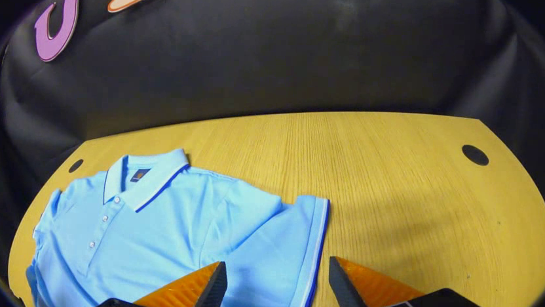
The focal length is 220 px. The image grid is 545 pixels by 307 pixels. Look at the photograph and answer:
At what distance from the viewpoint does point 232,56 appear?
1.047 feet

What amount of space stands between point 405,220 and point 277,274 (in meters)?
0.140

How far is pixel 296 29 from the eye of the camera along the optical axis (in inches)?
11.05

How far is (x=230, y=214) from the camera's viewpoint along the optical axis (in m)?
0.214

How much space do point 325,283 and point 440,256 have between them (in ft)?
0.389

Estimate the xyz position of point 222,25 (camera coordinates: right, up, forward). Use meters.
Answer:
(-0.082, 0.242, 0.279)

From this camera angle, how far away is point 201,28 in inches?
11.02

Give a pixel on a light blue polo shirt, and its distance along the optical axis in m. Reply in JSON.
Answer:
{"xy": [164, 225], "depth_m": 0.210}

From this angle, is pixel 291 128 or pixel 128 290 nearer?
pixel 128 290

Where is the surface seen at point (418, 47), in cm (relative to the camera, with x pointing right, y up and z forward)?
(26.1, 22.8, 26.2)

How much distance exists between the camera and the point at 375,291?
3.11 inches

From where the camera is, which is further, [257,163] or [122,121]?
[122,121]

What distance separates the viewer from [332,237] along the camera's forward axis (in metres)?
0.172

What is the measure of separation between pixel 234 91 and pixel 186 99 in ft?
0.330

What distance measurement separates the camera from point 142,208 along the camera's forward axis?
0.776 feet

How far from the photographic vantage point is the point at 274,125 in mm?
354

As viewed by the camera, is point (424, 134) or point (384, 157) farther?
point (424, 134)

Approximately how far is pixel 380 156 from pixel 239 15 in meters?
0.326
